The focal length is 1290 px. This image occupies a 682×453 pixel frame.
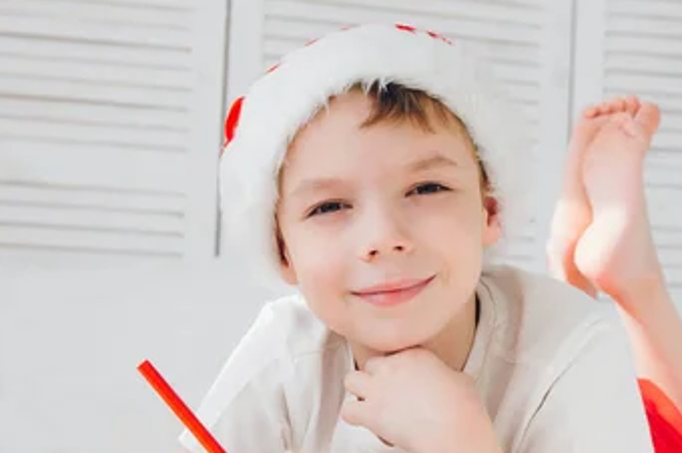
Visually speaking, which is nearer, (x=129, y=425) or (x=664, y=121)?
(x=129, y=425)

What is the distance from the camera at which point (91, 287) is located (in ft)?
6.95

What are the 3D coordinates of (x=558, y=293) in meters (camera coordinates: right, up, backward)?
(0.20, -0.06, -1.16)

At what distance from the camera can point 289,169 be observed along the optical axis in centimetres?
108

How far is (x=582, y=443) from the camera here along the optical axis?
1.03m

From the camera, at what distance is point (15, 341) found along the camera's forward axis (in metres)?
2.06

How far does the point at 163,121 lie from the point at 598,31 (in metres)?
0.86

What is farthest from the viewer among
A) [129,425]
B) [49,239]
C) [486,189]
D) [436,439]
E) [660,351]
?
[49,239]

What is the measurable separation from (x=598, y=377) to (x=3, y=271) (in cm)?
133

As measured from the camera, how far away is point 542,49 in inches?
99.0

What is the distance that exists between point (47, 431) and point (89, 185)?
0.58 m

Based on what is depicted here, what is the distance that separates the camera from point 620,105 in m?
1.72

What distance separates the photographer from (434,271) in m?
1.00

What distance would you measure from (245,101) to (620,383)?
0.40 metres

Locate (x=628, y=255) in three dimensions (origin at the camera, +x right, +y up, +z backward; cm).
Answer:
(35, -3, -155)

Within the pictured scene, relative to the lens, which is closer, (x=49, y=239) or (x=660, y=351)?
(x=660, y=351)

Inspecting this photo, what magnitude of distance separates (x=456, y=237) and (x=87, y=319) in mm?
1186

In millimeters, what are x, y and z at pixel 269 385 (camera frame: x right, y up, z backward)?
(-63, -142, -1150)

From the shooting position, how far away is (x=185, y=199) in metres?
2.40

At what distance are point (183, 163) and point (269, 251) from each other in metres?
1.28

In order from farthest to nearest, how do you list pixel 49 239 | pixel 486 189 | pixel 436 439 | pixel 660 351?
pixel 49 239, pixel 660 351, pixel 486 189, pixel 436 439

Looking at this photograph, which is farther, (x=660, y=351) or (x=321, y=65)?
(x=660, y=351)

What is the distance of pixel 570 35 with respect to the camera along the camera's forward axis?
8.28 ft
